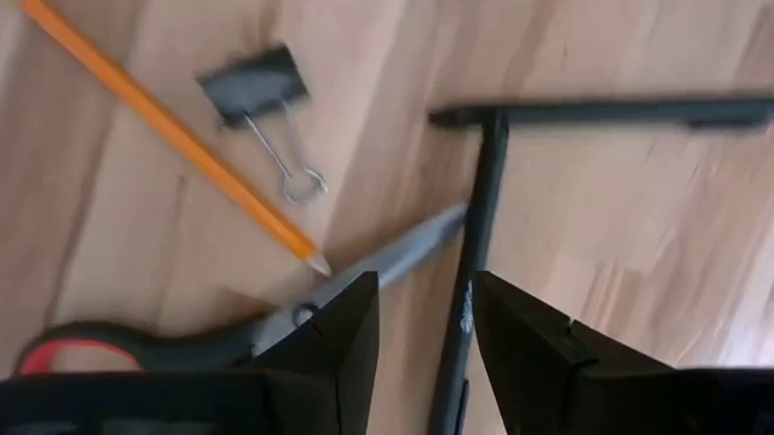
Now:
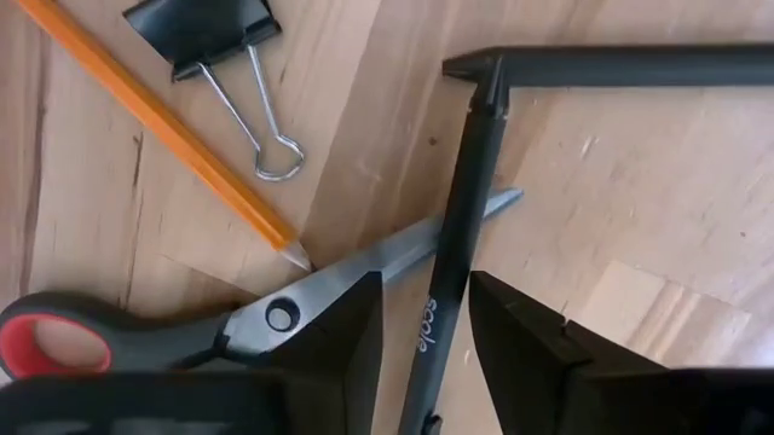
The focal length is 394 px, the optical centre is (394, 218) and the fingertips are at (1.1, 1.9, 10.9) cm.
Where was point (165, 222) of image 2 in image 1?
[201, 248]
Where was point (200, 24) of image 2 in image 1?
[250, 87]
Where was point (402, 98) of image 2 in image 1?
[398, 141]
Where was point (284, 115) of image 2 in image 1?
[310, 154]
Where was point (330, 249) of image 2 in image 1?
[347, 259]
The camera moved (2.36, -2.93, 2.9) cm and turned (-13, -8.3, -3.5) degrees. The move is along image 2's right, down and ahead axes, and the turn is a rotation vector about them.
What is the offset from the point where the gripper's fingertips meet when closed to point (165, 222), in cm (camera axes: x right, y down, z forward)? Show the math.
Match in image 1: (201, 248)
Lens distortion: small
Without the rotation = (201, 248) rotated by (13, 8.3, 3.5) degrees = (267, 149)
Parallax in x = 267 − 165 = 102 px
Pixels from centre = 267 − 394 = -127 px
Depth = (focal length × move right − pixels from centre × move ahead) / parallax = (394 × 2.36 − (-127) × 2.9) / 102 = (929.84 − (-368.3)) / 102 = 1298.14 / 102 = 12.7 cm
Right of the camera = (x − centre x) × depth / focal length = (165 − 394) × 12.7 / 394 = -7.4 cm
Down from the camera = (y − centre y) × depth / focal length = (222 − 218) × 12.7 / 394 = 0.1 cm
From the fingertips = (right, down, depth) − fingertips = (-7.4, 0.1, 12.7) − (1.1, 1.9, 10.9) = (-8.5, -1.8, 1.8) cm
Would closing now pinch that exact spot? no
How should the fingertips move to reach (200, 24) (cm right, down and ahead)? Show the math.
Match in image 1: (250, 87)
Lens distortion: small
Without the rotation = (250, 87) rotated by (13, 8.3, 3.5) degrees = (311, -22)
Parallax in x = 311 − 200 = 111 px
Pixels from centre = 311 − 394 = -83 px
Depth = (focal length × move right − pixels from centre × move ahead) / parallax = (394 × 2.36 − (-83) × 2.9) / 111 = (929.84 − (-240.7)) / 111 = 1170.54 / 111 = 10.5 cm
Right of the camera = (x − centre x) × depth / focal length = (200 − 394) × 10.5 / 394 = -5.2 cm
Down from the camera = (y − centre y) × depth / focal length = (24 − 218) × 10.5 / 394 = -5.2 cm
From the fingertips = (right, down, depth) − fingertips = (-5.2, -5.2, 10.5) − (1.1, 1.9, 10.9) = (-6.3, -7.1, -0.4) cm
Would closing now pinch that exact spot? no
